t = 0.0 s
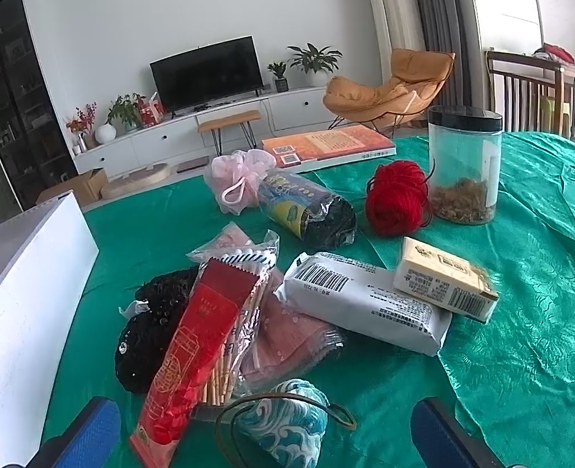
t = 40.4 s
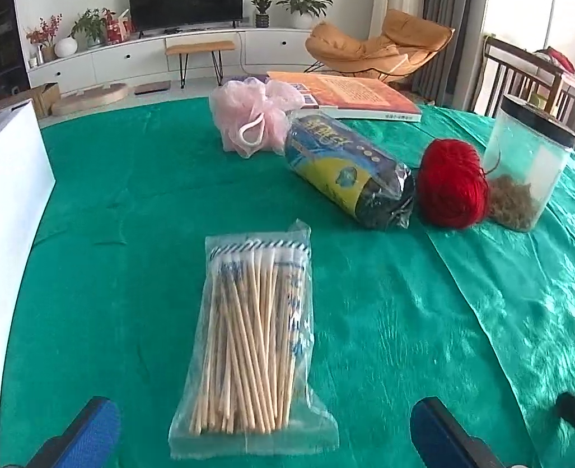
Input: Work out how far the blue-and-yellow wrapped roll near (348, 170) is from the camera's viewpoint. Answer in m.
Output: 0.248
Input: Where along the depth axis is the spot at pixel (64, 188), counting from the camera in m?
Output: 0.302
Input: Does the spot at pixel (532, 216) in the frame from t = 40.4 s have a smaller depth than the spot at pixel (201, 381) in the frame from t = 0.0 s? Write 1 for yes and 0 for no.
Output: 0
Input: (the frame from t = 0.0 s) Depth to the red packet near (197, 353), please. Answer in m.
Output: 0.173
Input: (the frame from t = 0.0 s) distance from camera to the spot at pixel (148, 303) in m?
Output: 0.232
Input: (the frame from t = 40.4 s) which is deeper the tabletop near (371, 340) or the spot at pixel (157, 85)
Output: spot at pixel (157, 85)
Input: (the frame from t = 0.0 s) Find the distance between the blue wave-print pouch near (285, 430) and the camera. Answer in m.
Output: 0.151
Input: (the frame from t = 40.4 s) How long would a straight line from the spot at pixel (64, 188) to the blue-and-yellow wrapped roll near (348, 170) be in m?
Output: 0.275
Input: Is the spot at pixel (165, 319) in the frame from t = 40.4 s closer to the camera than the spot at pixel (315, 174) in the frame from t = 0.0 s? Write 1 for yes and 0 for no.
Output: 1
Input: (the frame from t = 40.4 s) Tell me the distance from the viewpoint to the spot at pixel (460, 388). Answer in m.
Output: 0.167
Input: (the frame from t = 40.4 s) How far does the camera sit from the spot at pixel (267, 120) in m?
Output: 0.320
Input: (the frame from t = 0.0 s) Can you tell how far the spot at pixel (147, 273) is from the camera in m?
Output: 0.364
